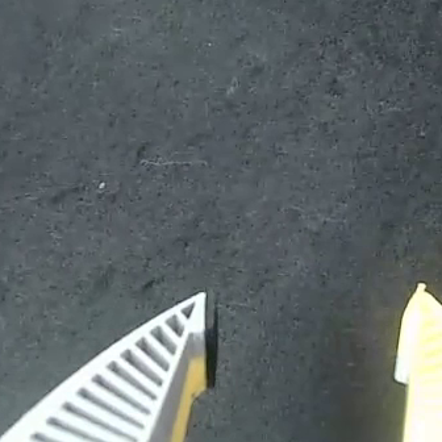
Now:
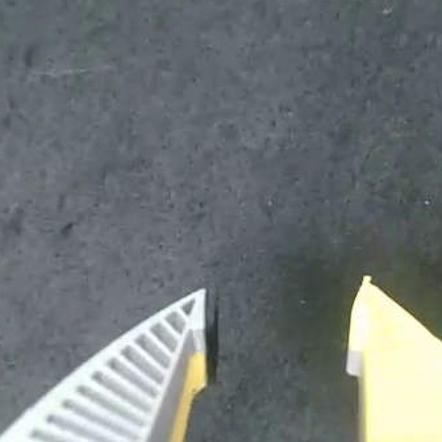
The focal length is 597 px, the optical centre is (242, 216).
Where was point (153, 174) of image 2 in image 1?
[227, 245]
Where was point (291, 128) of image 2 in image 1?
[345, 215]
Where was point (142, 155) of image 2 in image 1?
[220, 229]
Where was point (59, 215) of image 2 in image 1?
[144, 273]
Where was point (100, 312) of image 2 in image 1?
hidden
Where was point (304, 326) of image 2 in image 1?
[353, 389]
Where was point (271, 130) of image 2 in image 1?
[328, 216]
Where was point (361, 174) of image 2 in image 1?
[403, 255]
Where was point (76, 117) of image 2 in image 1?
[170, 197]
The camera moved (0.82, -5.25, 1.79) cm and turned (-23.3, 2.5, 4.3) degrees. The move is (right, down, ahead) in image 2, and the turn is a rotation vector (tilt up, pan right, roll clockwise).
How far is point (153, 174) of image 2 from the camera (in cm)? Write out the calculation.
In image 1: (227, 245)
Lens distortion: small
With the camera's turn undone = (227, 245) rotated by (23.3, -2.5, -4.3) degrees = (191, -5)
Parallax in y = -5 − 174 = -179 px
Pixels from centre = -5 − 216 = -221 px
Depth = (focal length × move down − pixels from centre × move ahead) ÷ parallax = (597 × (-5.25) − (-221) × 1.79) ÷ (-179) = (-3134.25 − (-395.59)) ÷ (-179) = -2738.66 ÷ (-179) = 15.3 cm
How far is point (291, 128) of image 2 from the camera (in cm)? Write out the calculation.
In image 1: (345, 215)
Lens distortion: small
With the camera's turn undone = (345, 215) rotated by (23.3, -2.5, -4.3) degrees = (316, -49)
Parallax in y = -49 − 128 = -177 px
Pixels from centre = -49 − 216 = -265 px
Depth = (focal length × move down − pixels from centre × move ahead) ÷ parallax = (597 × (-5.25) − (-265) × 1.79) ÷ (-177) = (-3134.25 − (-474.35)) ÷ (-177) = -2659.9 ÷ (-177) = 15.0 cm
